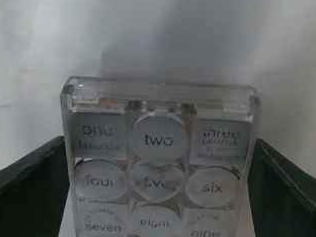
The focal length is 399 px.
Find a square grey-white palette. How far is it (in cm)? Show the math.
Pixel: (160, 170)
Edges: (68, 156), (248, 166)
Size in the image = √((248 - 68)² + (166 - 156)²) = 180 px
True size ≈ 6.2 cm
Distance from the camera = focal length · true size / size in the image = 399 · 6.2 / 180 = 13.7 cm
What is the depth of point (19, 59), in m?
0.148
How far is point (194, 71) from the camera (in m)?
0.139
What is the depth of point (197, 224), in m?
0.147
